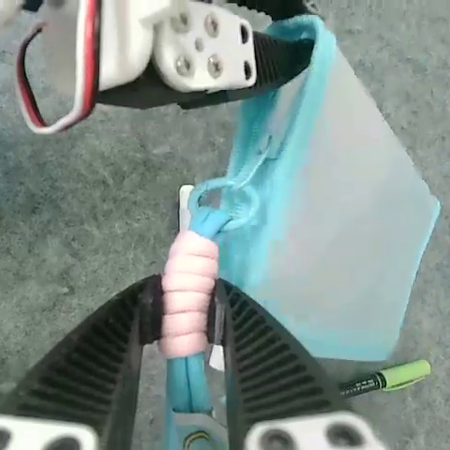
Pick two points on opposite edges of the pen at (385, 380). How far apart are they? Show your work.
True size ≈ 1.6 cm
Edge pixels: (382, 368), (388, 390)
Size in the image = √((388 - 382)² + (390 - 368)²) = 23 px
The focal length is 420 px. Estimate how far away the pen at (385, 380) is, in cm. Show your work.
Depth = focal length · true size / size in the image = 420 · 1.6 / 23 = 29.2 cm
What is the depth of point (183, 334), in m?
0.126
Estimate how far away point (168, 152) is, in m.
0.289
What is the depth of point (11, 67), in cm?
27.3
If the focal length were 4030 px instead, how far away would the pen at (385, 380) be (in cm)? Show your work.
Depth = focal length · true size / size in the image = 4030 · 1.6 / 23 = 280.3 cm
